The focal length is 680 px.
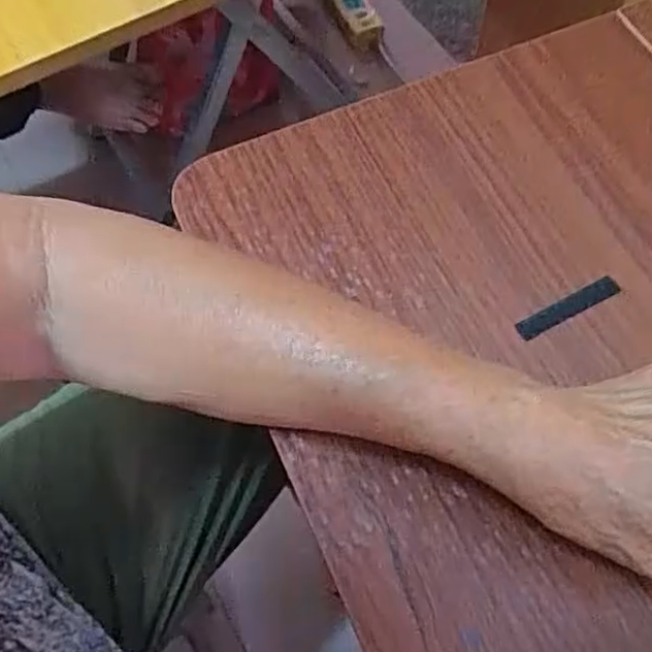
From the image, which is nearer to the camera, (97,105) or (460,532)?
(460,532)

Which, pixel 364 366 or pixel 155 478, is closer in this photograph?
pixel 364 366

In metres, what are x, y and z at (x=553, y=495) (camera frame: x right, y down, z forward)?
(0.078, 0.059, 0.235)

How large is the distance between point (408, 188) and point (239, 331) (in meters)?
0.14

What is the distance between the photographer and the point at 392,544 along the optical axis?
28.0 centimetres

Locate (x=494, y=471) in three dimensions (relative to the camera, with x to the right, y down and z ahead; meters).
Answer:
(0.059, 0.051, 0.241)

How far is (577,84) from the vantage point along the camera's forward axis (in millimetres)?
346

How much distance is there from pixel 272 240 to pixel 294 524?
55.0 centimetres

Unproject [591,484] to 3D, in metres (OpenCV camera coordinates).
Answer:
(0.090, 0.053, 0.230)

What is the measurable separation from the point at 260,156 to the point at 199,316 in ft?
0.46

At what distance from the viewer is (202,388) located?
26.3 cm

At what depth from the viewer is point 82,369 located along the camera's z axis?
270 millimetres

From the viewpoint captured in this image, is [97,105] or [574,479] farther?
[97,105]

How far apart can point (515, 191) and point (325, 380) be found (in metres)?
0.16

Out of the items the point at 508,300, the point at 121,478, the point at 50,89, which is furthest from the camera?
the point at 50,89

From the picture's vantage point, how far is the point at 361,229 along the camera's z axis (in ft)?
1.12

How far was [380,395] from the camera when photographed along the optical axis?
0.24m

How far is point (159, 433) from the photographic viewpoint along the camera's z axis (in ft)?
1.33

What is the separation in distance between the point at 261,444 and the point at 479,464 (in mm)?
192

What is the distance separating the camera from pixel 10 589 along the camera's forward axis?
0.33m

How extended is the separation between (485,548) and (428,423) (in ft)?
0.24

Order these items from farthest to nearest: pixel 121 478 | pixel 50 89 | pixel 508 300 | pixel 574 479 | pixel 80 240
1. pixel 50 89
2. pixel 121 478
3. pixel 508 300
4. pixel 80 240
5. pixel 574 479

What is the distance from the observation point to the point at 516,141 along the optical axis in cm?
34.7
